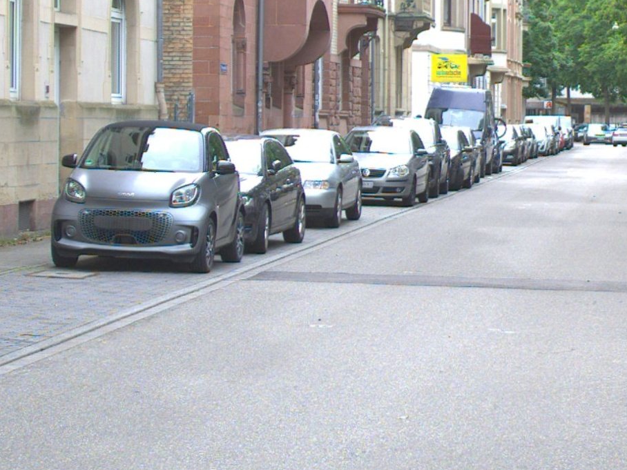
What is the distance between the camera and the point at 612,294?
23.3 meters

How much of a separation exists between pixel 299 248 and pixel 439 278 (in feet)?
16.0

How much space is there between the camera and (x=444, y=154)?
44594mm

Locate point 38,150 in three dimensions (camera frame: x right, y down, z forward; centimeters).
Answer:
(-335, -103, 2897)

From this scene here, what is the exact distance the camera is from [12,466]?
445 inches

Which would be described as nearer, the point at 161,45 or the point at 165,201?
the point at 165,201

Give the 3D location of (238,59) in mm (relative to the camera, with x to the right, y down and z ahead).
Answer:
(-1367, -3191, 43173)

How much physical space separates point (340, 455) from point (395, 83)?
54986mm

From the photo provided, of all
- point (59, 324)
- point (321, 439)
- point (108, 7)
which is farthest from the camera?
point (108, 7)

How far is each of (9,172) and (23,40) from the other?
1.80 meters

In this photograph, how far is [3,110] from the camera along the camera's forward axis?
27444 mm

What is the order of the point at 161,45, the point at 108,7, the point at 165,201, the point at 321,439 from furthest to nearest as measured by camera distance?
the point at 161,45
the point at 108,7
the point at 165,201
the point at 321,439

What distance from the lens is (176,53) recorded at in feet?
123

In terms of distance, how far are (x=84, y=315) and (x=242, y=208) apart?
5.81 metres

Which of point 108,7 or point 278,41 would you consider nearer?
point 108,7

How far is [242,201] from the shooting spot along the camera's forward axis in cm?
2509

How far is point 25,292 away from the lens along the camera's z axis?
2151 cm

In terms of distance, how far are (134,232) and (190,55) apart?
63.0 feet

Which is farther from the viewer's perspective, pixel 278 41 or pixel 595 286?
pixel 278 41

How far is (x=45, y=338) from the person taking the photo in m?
17.5

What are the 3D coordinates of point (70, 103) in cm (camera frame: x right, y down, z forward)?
(-313, -168, 3063)

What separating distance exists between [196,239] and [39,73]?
21.4ft

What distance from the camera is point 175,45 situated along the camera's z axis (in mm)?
37353
